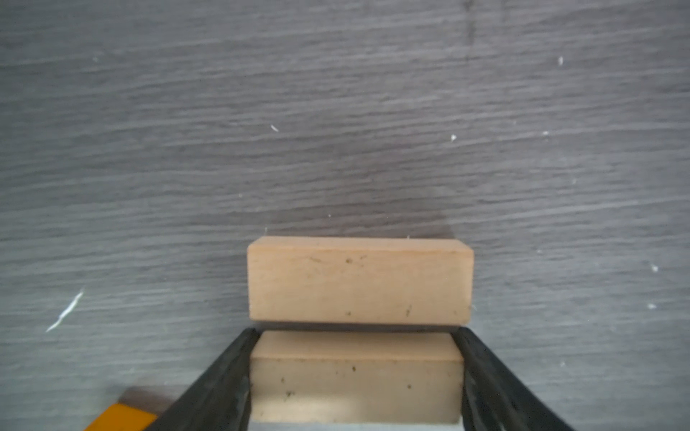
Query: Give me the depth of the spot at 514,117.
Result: 8.8 cm.
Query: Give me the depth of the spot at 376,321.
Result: 8.0 cm.
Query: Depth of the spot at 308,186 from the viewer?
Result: 9.1 cm.
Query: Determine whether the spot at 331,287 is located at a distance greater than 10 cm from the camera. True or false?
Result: False.
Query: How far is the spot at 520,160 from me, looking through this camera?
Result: 8.9 cm.
